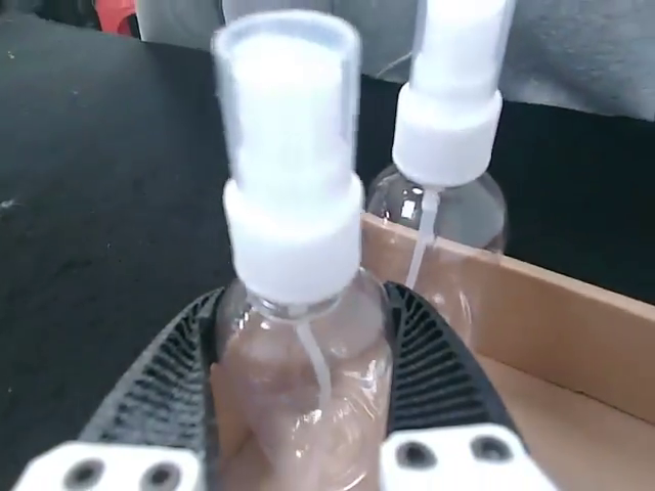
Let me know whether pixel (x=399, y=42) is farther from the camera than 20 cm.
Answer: yes
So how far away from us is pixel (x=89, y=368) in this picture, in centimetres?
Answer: 19.9
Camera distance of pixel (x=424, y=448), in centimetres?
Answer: 7.9
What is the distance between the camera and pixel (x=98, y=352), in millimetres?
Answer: 205
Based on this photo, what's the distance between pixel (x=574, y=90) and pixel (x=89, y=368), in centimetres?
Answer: 31.4
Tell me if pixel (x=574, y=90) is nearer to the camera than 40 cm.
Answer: yes
